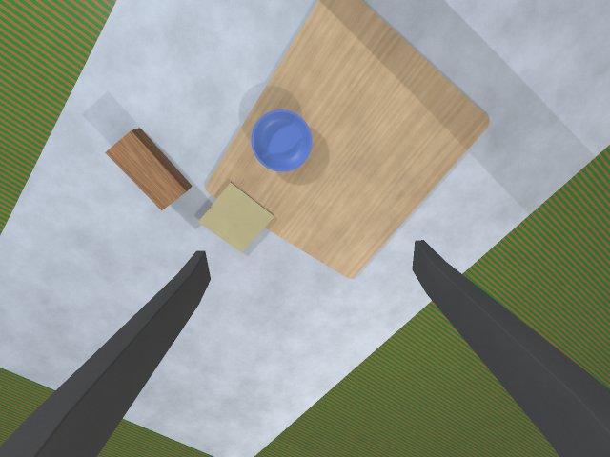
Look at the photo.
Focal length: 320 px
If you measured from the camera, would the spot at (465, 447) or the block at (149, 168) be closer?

The block at (149, 168).

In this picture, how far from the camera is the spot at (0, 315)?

53.6 centimeters.

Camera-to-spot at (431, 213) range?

49.4 centimeters.

